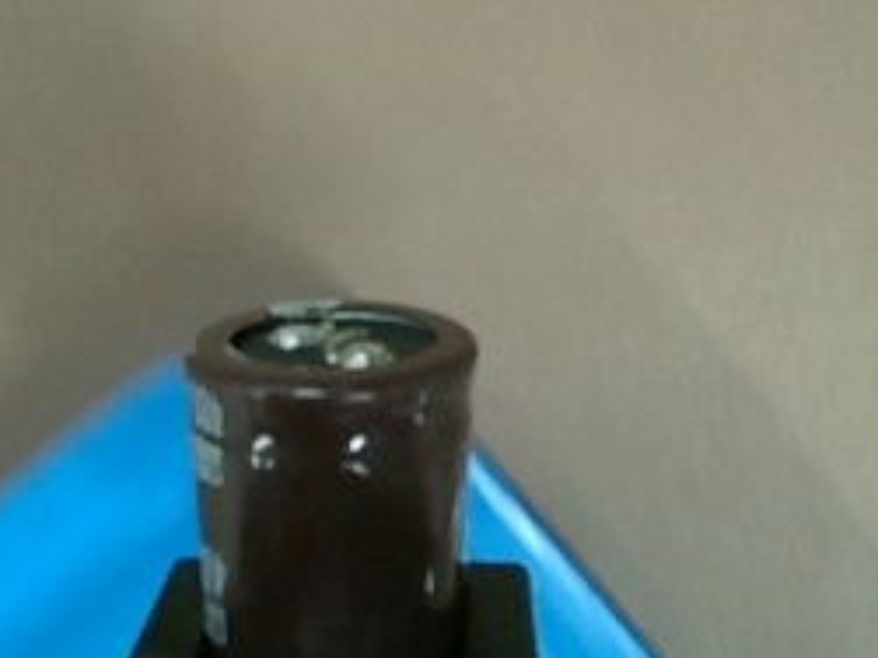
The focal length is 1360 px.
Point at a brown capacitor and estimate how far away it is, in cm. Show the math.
Pixel: (330, 404)
Edges: (208, 626), (459, 626)
Apparent span = 459 - 208 = 251 px
Actual span ≈ 2.5 cm
Depth = focal length × actual span / apparent span = 1360 × 2.5 / 251 = 13.5 cm
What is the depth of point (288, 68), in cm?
23.7
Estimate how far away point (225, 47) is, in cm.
23.6
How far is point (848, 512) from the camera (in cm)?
25.2
